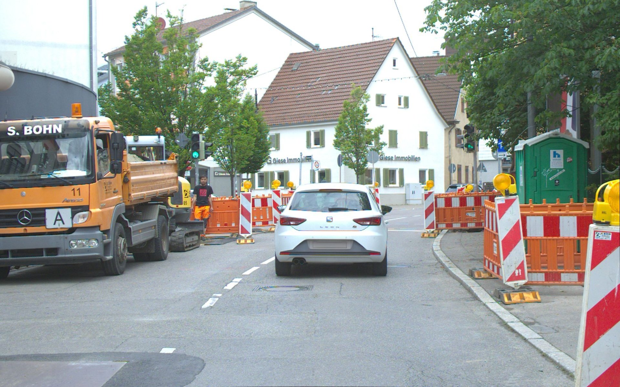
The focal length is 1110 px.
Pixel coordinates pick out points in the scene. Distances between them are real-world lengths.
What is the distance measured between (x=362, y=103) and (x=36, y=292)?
5184 centimetres

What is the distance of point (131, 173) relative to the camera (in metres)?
18.4

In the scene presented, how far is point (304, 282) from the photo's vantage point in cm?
1615

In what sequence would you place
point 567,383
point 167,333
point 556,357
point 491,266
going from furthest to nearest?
point 491,266
point 167,333
point 556,357
point 567,383

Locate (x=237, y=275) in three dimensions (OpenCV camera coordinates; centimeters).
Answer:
(-109, 132, 1710)

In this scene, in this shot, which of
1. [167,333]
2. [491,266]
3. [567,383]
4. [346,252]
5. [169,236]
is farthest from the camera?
[169,236]

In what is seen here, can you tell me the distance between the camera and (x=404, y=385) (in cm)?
831

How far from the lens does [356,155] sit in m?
66.1

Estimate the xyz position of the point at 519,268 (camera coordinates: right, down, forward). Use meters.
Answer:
(2.57, 0.95, 13.40)

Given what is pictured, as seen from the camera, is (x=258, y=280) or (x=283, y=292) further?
(x=258, y=280)

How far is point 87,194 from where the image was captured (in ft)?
54.8

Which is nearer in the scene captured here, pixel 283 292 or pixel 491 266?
pixel 283 292

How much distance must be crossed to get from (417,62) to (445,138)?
222 inches

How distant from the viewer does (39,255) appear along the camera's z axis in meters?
16.9

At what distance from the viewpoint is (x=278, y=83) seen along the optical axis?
7809 centimetres

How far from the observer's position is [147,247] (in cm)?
2002

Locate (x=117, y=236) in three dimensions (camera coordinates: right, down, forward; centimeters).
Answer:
(-298, 72, 1728)

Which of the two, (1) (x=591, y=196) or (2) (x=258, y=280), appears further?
(1) (x=591, y=196)

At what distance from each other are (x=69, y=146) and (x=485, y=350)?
10.3m

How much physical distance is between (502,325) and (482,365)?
266 cm

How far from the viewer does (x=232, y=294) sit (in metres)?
14.4

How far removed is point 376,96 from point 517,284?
5314cm

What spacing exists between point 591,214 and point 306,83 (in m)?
60.9
